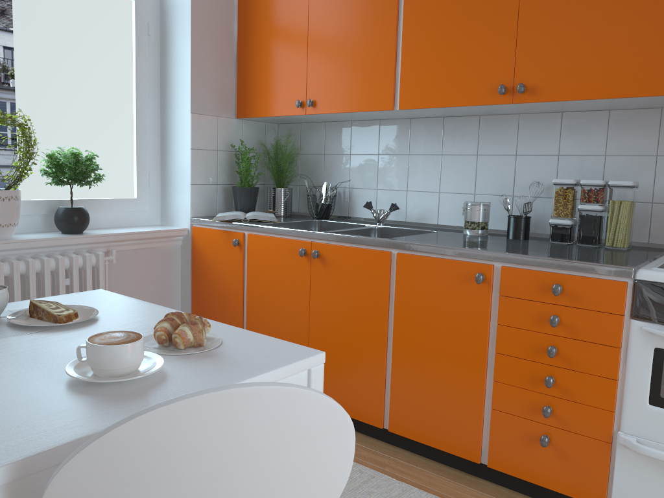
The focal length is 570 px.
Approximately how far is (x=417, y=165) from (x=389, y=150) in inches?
7.6

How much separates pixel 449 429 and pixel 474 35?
1.57 m

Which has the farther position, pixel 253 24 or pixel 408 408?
pixel 253 24

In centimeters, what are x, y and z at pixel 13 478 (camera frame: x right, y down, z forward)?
(-36, 28, 69)

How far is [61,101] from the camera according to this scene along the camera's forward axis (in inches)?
108

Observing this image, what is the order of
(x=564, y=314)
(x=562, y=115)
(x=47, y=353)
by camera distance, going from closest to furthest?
1. (x=47, y=353)
2. (x=564, y=314)
3. (x=562, y=115)

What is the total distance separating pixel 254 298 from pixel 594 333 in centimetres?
155

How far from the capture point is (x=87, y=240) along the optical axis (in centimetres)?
268

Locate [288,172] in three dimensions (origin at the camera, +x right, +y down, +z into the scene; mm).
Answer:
(-149, -406, 3312)

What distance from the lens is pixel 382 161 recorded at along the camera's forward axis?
10.1ft

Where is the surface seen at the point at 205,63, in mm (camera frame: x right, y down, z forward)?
(-585, -957, 3067)

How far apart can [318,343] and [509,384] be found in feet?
2.86

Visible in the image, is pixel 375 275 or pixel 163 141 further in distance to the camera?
pixel 163 141

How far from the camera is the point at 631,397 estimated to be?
5.84ft

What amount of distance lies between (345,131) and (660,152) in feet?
5.09

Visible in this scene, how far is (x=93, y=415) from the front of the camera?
0.82m

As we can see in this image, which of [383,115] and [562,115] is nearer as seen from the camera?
[562,115]

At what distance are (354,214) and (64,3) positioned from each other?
1.78 meters

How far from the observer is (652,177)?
2.28 meters

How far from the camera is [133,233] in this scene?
2849 mm

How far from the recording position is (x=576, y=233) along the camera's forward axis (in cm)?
248

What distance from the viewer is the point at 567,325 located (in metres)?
1.89

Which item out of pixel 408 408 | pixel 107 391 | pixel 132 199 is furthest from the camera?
pixel 132 199
